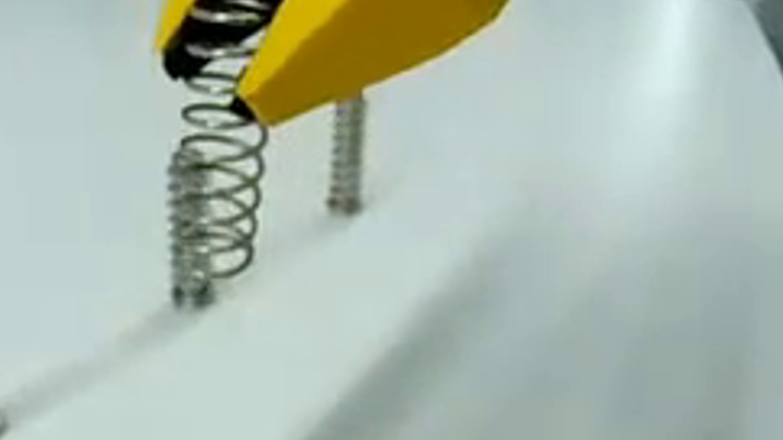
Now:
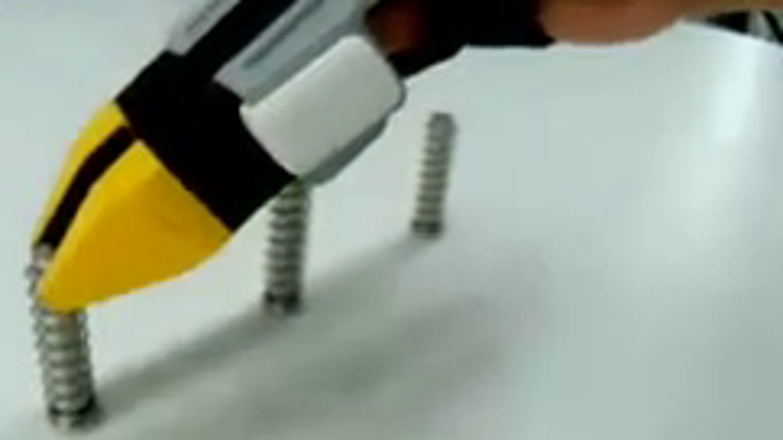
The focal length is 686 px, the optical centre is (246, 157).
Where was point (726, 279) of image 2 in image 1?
[666, 236]
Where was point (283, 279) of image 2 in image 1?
[190, 274]
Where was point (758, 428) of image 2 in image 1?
[708, 394]
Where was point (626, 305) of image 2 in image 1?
[561, 271]
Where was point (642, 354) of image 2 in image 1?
[580, 322]
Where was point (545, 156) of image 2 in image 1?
[471, 118]
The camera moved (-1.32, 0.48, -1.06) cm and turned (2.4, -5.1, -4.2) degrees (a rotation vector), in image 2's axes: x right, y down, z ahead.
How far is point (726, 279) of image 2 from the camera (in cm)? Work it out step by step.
In image 1: (666, 236)
Lens distortion: too large to triangulate
Estimated depth ≈ 27.6 cm
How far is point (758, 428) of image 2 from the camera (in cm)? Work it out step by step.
In image 1: (708, 394)
Lens distortion: too large to triangulate
Estimated depth ≈ 17.8 cm
